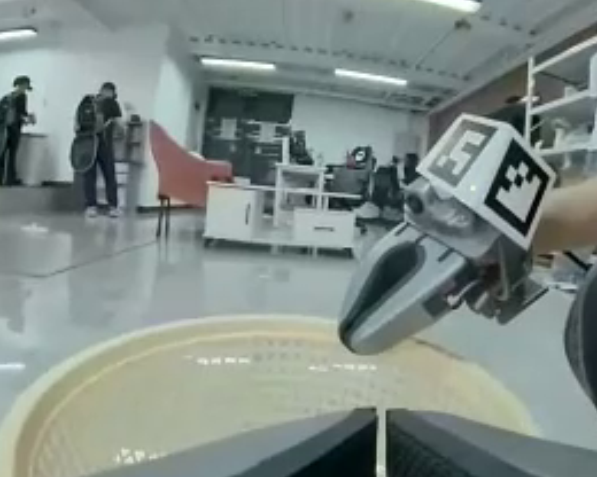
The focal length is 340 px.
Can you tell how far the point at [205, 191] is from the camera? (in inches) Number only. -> 105.8
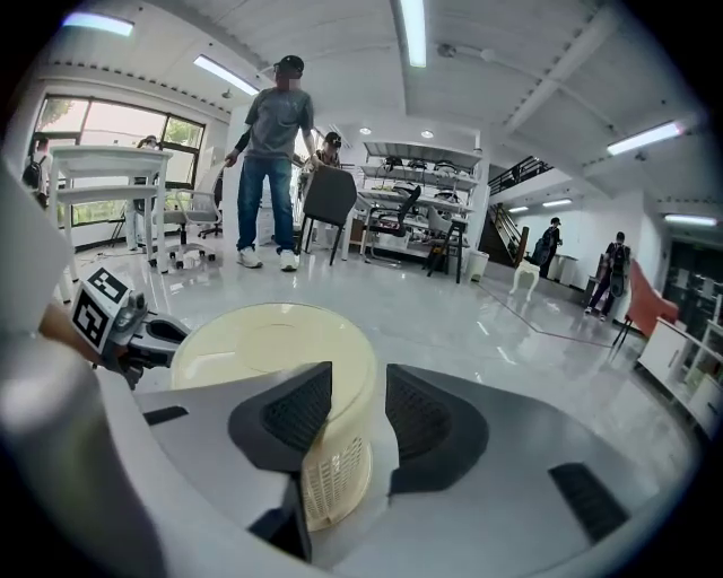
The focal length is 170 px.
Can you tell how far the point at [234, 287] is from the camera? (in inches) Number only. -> 32.4
